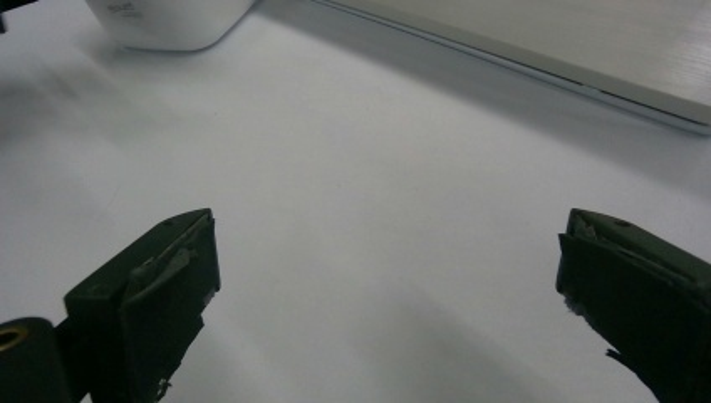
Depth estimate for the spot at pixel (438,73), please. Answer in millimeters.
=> 237 millimeters
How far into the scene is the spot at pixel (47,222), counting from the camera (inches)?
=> 7 inches
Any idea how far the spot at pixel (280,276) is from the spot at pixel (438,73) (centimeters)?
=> 16 centimeters
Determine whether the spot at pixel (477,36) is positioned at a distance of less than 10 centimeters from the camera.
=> no
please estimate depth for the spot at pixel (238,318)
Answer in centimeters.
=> 15 centimeters
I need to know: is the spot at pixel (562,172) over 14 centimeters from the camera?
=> yes
